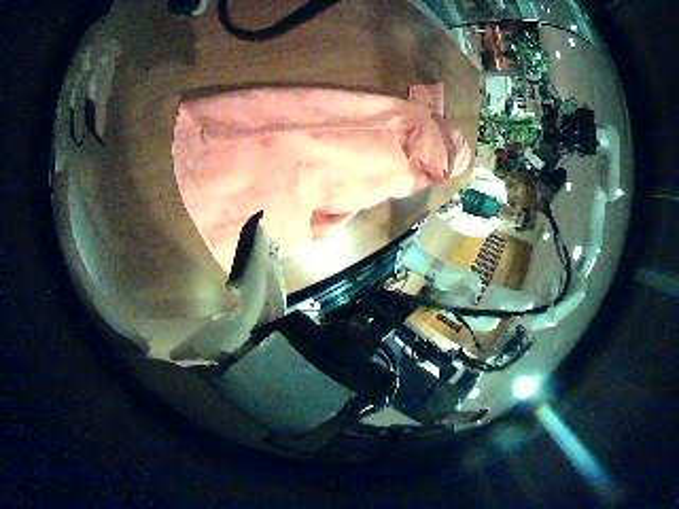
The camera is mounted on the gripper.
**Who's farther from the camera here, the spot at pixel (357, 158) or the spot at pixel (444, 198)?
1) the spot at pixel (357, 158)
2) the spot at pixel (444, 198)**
2) the spot at pixel (444, 198)

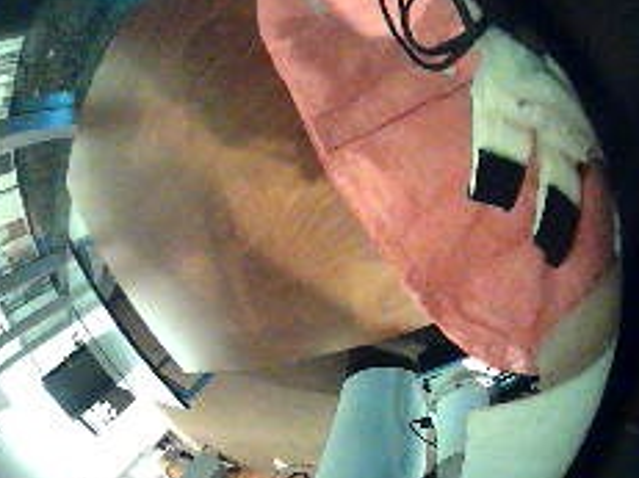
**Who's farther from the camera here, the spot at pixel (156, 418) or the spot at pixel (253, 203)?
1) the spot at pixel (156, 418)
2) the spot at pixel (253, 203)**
1) the spot at pixel (156, 418)

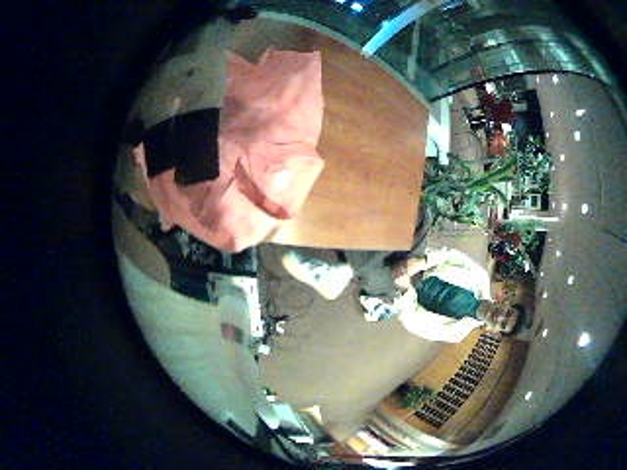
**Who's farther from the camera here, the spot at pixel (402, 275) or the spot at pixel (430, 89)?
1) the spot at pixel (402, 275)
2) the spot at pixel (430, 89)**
2) the spot at pixel (430, 89)

